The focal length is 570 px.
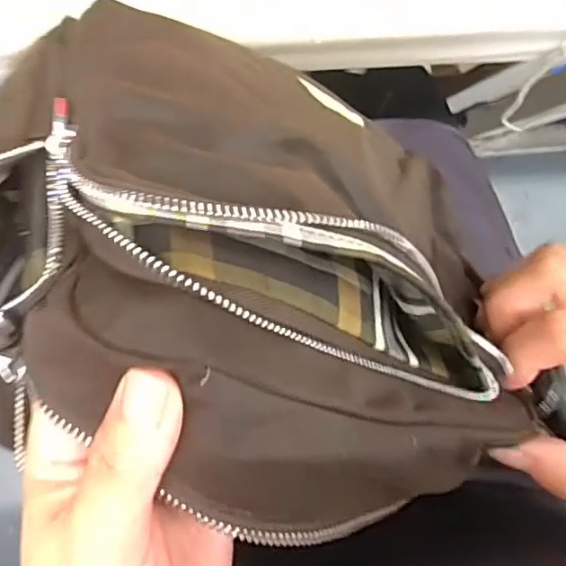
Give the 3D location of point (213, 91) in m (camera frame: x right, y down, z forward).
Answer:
(-0.029, -0.078, 0.220)

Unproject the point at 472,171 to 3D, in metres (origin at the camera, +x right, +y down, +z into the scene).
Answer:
(0.156, -0.104, 0.541)

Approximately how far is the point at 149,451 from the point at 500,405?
0.558 ft

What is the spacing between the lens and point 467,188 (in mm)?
538

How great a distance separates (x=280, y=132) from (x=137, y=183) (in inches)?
2.68

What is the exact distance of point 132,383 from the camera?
0.158 m

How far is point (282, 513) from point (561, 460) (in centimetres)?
13.8

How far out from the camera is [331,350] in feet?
0.650

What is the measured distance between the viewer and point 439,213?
1.094 feet

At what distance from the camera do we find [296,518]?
0.190 m

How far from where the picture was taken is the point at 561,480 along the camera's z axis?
272mm

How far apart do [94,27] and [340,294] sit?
140mm

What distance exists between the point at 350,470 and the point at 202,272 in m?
0.075

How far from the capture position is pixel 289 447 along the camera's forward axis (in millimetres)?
176

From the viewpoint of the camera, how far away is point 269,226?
167mm

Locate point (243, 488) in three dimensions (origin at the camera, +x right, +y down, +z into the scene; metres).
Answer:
(-0.014, 0.057, 0.178)

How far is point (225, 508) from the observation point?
0.593 ft

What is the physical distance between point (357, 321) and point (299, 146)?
0.213ft
